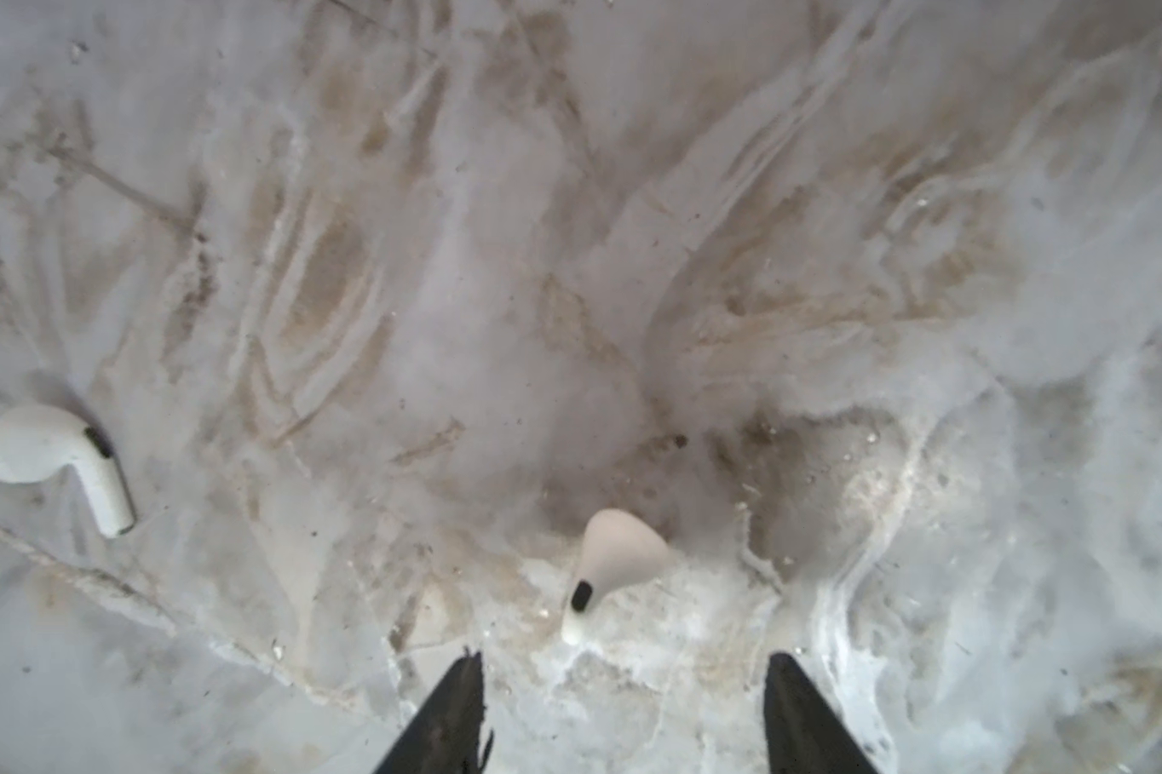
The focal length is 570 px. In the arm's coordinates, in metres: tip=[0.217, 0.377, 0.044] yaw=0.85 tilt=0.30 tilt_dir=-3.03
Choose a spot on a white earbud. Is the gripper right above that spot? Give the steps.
White earbud: at (620, 564)
Where the gripper would land: (645, 588)
Error right in the image ~ -0.005 m
Error up in the image ~ 0.006 m
Image right, in the arm's axes = (cos(yaw), sin(yaw)) = (cos(0.85), sin(0.85)) = (0.660, 0.751)
Image up, in the arm's axes = (-sin(yaw), cos(yaw)) = (-0.751, 0.660)
Move = error right * image right + error up * image up = -0.005 * (0.660, 0.751) + 0.006 * (-0.751, 0.660) = (-0.008, 0.000) m
New position = tip + move = (0.217, 0.377) + (-0.008, 0.000) = (0.209, 0.377) m
Length of the move = sqrt((-0.008)**2 + 0.000**2) = 0.008 m
Lined up (within 0.02 m)? 0.008 < 0.02, so yes
